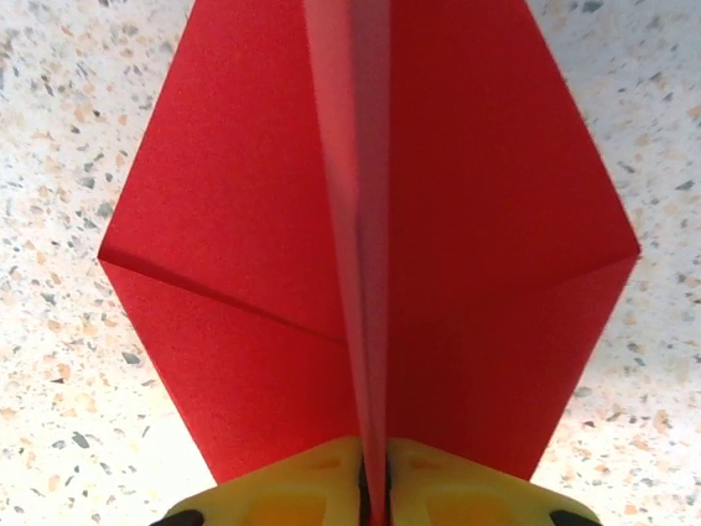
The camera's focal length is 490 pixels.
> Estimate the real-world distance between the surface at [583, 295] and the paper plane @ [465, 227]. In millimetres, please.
29 mm
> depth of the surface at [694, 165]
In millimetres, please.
98 mm
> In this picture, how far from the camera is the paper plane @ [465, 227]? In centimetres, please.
9.7 cm
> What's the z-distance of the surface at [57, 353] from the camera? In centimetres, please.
11.8 cm
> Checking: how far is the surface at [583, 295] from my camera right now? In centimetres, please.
9.8 cm
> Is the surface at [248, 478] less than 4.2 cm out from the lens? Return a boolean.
false
